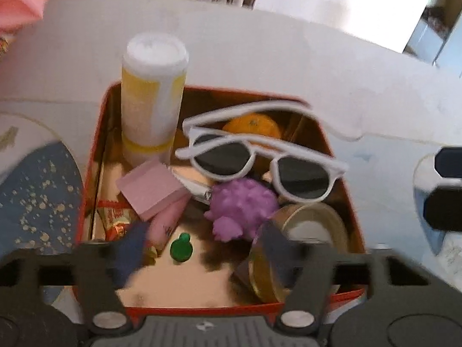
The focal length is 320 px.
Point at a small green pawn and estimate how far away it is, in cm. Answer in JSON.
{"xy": [180, 249], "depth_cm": 22.2}
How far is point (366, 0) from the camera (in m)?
1.138
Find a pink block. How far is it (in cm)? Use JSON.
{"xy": [149, 187], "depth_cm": 23.2}
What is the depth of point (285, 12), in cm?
119.6
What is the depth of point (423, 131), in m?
0.412
